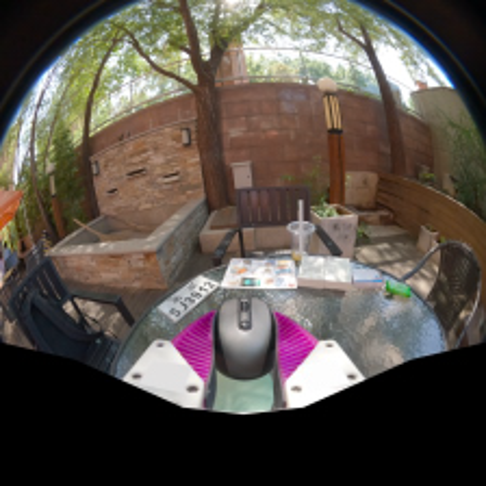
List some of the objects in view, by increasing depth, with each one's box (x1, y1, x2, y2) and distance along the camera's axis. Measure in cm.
- white book: [351, 269, 384, 289], 43.5 cm
- white book: [297, 256, 351, 291], 48.6 cm
- white license plate: [158, 276, 219, 323], 49.6 cm
- open magazine: [221, 258, 297, 289], 57.3 cm
- clear plastic cup: [286, 221, 315, 263], 60.0 cm
- brown slatted chair: [213, 187, 343, 267], 122.1 cm
- stone planter: [50, 200, 208, 289], 158.2 cm
- stone planter: [310, 204, 358, 258], 164.3 cm
- wooden lamp post: [317, 78, 345, 204], 182.4 cm

